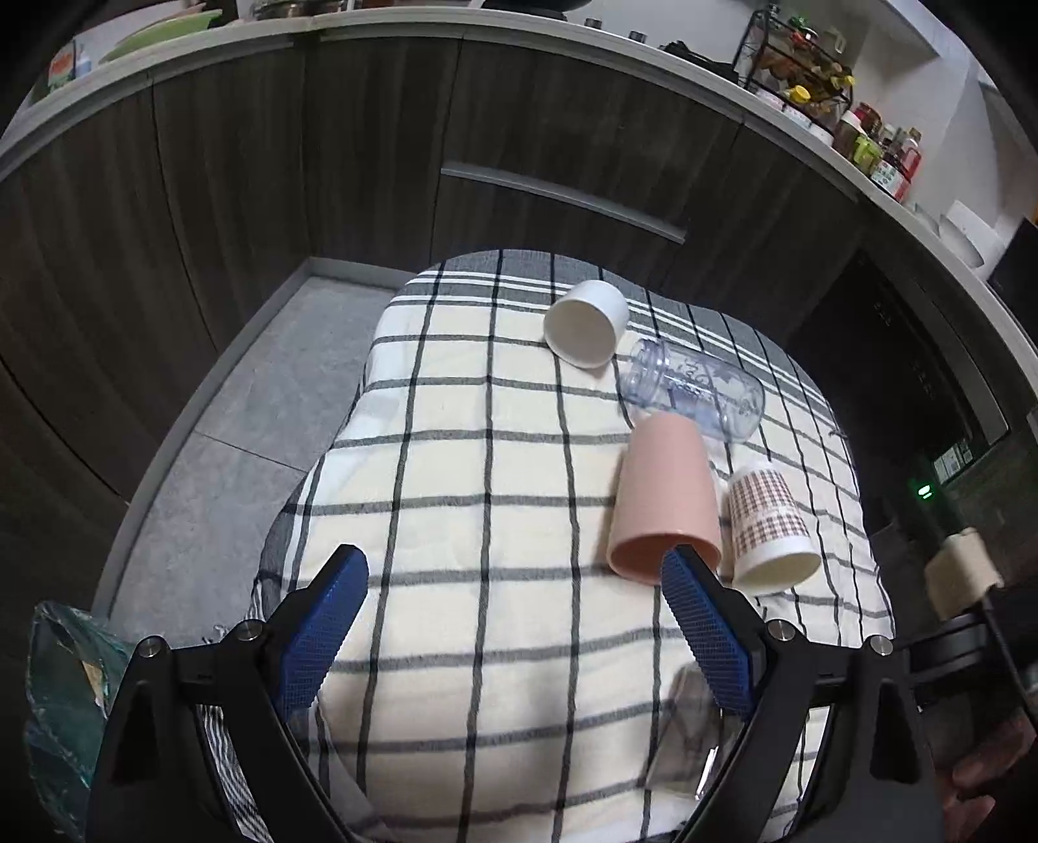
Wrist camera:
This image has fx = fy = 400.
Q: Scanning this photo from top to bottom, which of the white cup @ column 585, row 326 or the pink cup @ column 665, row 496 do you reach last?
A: the pink cup
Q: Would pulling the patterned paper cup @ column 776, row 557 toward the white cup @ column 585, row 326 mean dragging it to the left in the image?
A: yes
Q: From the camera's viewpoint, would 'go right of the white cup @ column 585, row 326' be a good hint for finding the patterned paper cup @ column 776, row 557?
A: yes
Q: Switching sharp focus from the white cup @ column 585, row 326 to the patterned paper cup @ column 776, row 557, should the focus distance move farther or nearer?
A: nearer
